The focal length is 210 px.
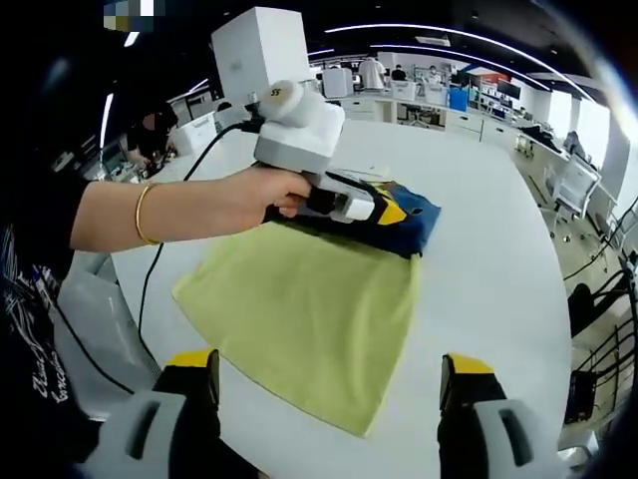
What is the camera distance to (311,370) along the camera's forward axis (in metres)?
0.203

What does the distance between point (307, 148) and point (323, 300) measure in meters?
0.180

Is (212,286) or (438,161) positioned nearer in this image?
(212,286)

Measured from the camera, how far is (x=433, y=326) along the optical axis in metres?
0.217

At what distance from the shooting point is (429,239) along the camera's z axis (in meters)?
0.309

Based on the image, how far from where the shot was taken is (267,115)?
131 millimetres

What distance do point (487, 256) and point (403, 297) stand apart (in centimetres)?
17.6

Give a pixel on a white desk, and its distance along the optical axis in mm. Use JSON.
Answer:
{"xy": [498, 259], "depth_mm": 262}

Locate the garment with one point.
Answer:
(413, 214)

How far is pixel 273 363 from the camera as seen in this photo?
211 mm

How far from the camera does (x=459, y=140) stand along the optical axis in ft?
2.186

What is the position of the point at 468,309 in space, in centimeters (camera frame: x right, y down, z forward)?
(18.1, 6.9, 22.1)

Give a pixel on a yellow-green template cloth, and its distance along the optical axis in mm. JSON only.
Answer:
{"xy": [309, 319], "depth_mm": 245}

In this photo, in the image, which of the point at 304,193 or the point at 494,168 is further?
the point at 494,168

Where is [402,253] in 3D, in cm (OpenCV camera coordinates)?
(10.8, -0.3, 29.2)

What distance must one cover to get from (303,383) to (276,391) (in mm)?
32

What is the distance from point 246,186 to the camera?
150 millimetres

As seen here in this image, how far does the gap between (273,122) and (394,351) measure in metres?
0.250

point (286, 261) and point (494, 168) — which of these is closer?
point (286, 261)

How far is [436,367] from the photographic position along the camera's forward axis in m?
0.183
